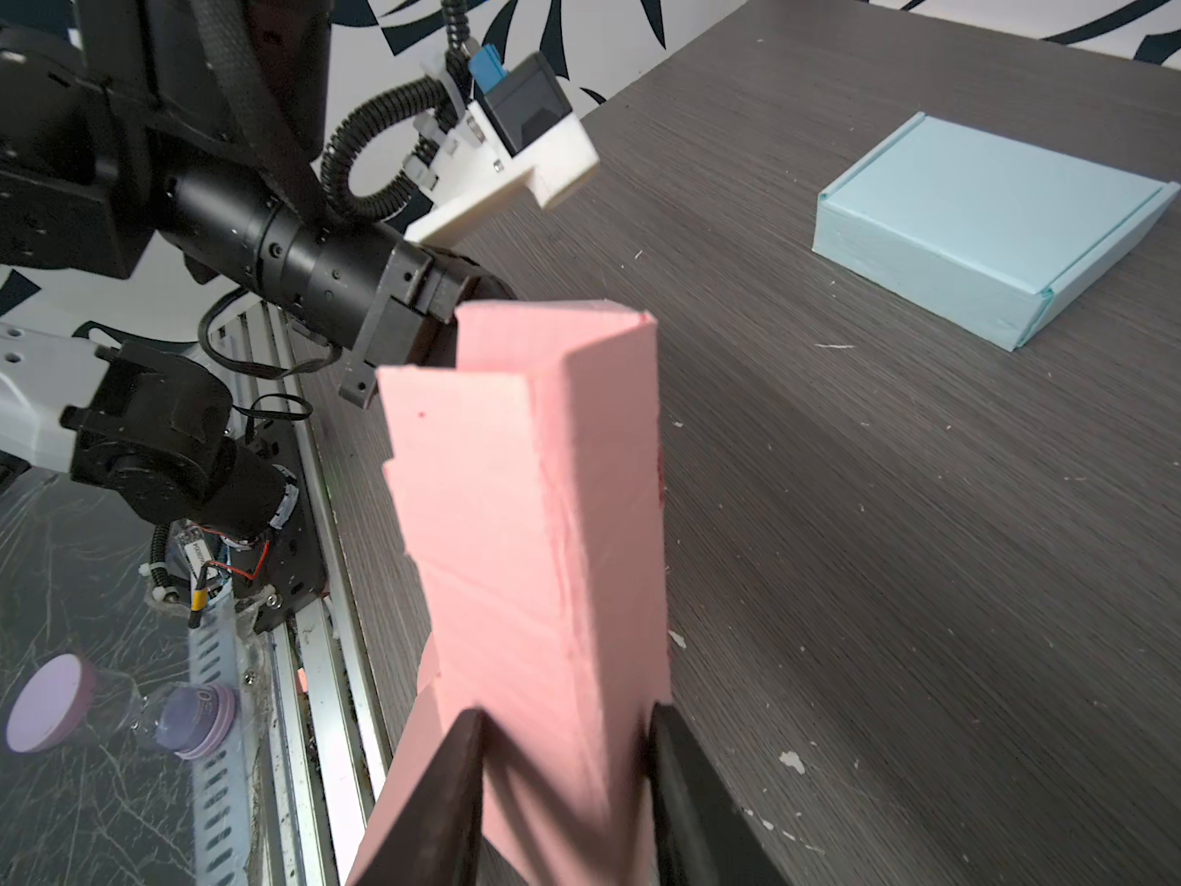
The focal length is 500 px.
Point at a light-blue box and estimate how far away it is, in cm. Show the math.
Position in the image: (982, 223)
Edges: (962, 325), (1013, 140)
Size in pixels = sqrt((1013 - 962)**2 + (325 - 140)**2) = 192 px
Physical size ~ 12.1 cm
Distance = focal length * physical size / size in pixels = 500 * 12.1 / 192 = 31.5 cm
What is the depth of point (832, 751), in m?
0.23
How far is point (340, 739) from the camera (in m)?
0.31
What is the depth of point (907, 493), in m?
0.28
